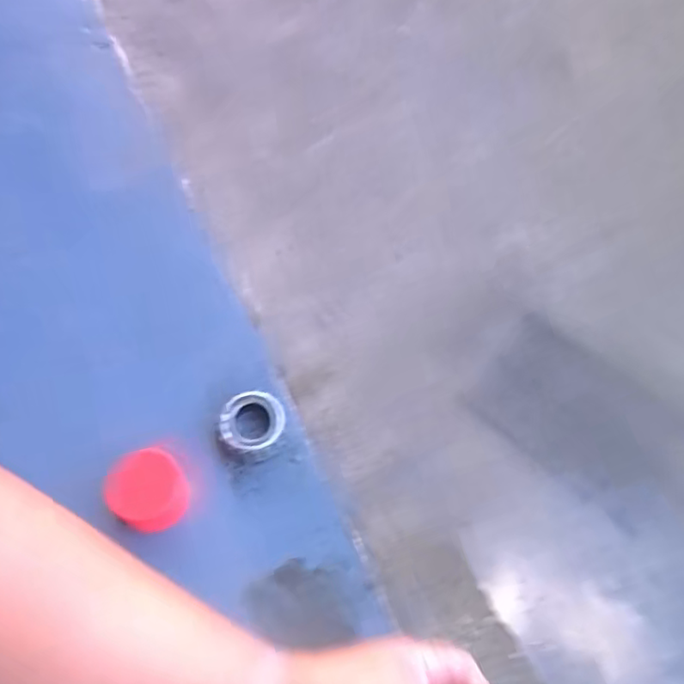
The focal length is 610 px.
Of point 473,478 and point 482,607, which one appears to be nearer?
point 482,607

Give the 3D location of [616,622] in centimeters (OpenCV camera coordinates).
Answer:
(24.8, 25.4, 55.5)

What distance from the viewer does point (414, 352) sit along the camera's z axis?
2.230 ft

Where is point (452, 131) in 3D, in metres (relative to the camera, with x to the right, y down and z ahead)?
(0.152, -0.291, 0.847)

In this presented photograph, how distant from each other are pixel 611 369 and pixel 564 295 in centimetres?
10.5

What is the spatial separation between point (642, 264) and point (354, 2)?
618 millimetres

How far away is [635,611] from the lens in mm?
560

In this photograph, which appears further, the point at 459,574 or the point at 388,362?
the point at 388,362

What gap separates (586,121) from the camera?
871 mm

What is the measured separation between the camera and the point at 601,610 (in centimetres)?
56.0

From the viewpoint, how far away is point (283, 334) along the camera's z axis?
689 millimetres

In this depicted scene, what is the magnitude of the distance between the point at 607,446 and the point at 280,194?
48.9 cm

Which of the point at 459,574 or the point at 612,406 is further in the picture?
the point at 612,406

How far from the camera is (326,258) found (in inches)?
29.28

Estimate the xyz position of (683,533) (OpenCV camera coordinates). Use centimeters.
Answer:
(33.3, 18.6, 59.8)

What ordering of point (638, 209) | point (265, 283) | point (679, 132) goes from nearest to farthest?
point (265, 283) → point (638, 209) → point (679, 132)

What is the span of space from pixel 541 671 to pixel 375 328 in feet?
1.206

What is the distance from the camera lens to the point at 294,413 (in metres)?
0.638

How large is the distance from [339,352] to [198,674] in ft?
1.398

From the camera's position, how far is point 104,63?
92.4 cm

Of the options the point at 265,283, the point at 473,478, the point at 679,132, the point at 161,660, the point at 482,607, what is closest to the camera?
the point at 161,660

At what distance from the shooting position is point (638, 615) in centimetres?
55.8

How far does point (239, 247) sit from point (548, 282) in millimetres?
377
